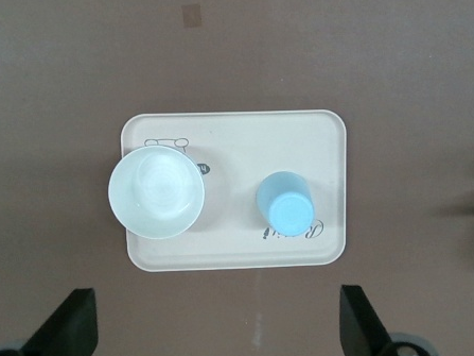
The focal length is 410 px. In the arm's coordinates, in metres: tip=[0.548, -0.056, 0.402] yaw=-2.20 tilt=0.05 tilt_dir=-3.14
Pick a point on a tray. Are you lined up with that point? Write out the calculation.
Tray: pixel (237, 149)
Going straight down, the gripper lands at: (230, 146)
Error right in the image ≈ 0.009 m
Error up in the image ≈ -0.004 m
Image right, in the arm's axes = (cos(yaw), sin(yaw)) = (cos(-2.20), sin(-2.20)) = (-0.589, -0.808)
Image up, in the arm's axes = (-sin(yaw), cos(yaw)) = (0.808, -0.589)
Move = error right × image right + error up × image up = 0.009 × (-0.589, -0.808) + (-0.004) × (0.808, -0.589) = (-0.009, -0.005) m
New position = tip + move = (0.548, -0.056) + (-0.009, -0.005) = (0.539, -0.061) m
Distance to move = √((-0.009)² + (-0.005)²) = 0.010 m
Lined up (within 0.02 m)? 0.010 < 0.02, so yes
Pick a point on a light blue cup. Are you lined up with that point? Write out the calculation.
Light blue cup: pixel (283, 197)
Going straight down, the gripper lands at: (230, 146)
Error right in the image ≈ 0.063 m
Error up in the image ≈ -0.048 m
Image right, in the arm's axes = (cos(yaw), sin(yaw)) = (cos(-2.20), sin(-2.20)) = (-0.589, -0.808)
Image up, in the arm's axes = (-sin(yaw), cos(yaw)) = (0.808, -0.589)
Move = error right × image right + error up × image up = 0.063 × (-0.589, -0.808) + (-0.048) × (0.808, -0.589) = (-0.076, -0.023) m
New position = tip + move = (0.548, -0.056) + (-0.076, -0.023) = (0.472, -0.079) m
Distance to move = √((-0.076)² + (-0.023)²) = 0.079 m
Lined up (within 0.02 m)? 0.079 ≥ 0.02, so no
